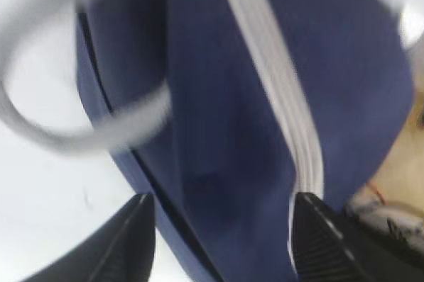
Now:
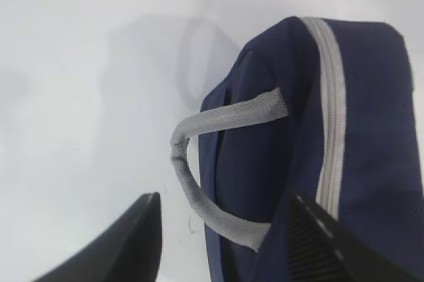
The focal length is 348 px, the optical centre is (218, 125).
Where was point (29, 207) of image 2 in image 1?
out of view
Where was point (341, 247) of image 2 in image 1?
on the gripper
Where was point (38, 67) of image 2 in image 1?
out of view
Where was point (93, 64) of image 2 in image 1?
out of view
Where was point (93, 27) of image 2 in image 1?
out of view
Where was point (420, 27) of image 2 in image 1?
out of view
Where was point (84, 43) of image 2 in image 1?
out of view
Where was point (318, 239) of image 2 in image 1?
on the gripper
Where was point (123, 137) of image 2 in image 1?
out of view
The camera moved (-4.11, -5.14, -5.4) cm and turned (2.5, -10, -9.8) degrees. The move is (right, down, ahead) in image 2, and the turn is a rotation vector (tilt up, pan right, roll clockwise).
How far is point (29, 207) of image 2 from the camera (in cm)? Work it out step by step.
In image 1: out of view, so can't triangulate
Depth ≈ 38.1 cm
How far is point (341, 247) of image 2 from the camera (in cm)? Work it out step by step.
In image 1: it moves with the camera, so can't triangulate
Depth ≈ 8.2 cm
